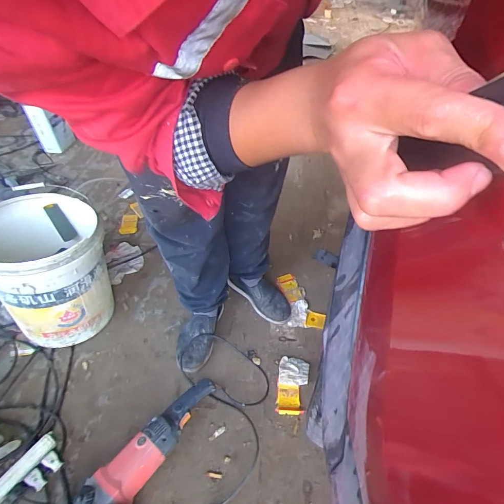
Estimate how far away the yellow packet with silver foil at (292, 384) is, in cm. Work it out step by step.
Opposite edges: (295, 357), (290, 415)
True span ~ 16.8 cm
Apparent span = sqrt((295 - 290)**2 + (415 - 357)**2) = 58 px
Focal length ~ 340 px
Depth = focal length * true span / apparent span = 340 * 16.8 / 58 = 98.5 cm
